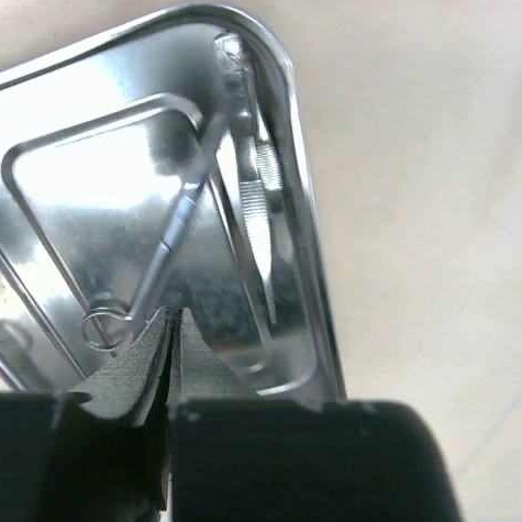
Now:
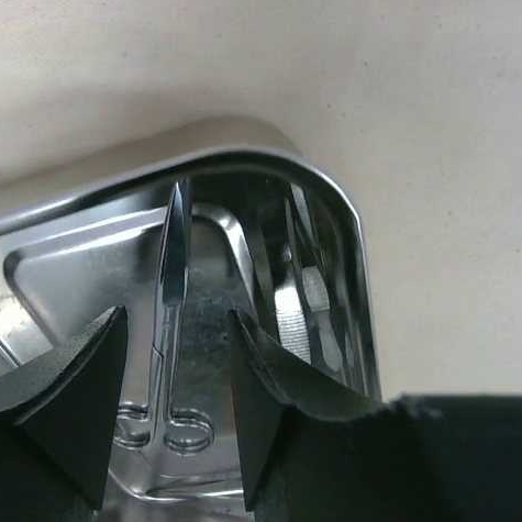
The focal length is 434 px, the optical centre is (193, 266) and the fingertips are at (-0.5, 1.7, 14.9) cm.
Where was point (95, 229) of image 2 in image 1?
[84, 123]
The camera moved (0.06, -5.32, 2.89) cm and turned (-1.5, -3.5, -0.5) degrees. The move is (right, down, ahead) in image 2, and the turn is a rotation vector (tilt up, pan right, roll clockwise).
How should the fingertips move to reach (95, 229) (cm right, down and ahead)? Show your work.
In image 1: (84, 123)
Lens distortion: small
With the camera's turn undone = (84, 123) rotated by (1.5, 3.5, 0.5) degrees = (112, 111)
Shift in y = 111 - 229 = -118 px
Pixels from centre = 111 - 266 = -155 px
Depth = (focal length * move down - pixels from centre * move ahead) / shift = (434 * (-5.32) - (-155) * 2.89) / (-118) = (-2308.88 - (-447.95)) / (-118) = -1860.93 / (-118) = 15.8 cm
Right of the camera = (x - centre x) * depth / focal length = (95 - 193) * 15.8 / 434 = -3.6 cm
Down from the camera = (y - centre y) * depth / focal length = (229 - 266) * 15.8 / 434 = -1.3 cm
Offset = (right, down, depth) - fingertips = (-3.6, -1.3, 15.8) - (-0.5, 1.7, 14.9) = (-3.1, -3.0, 0.9) cm
Between the fingers? no
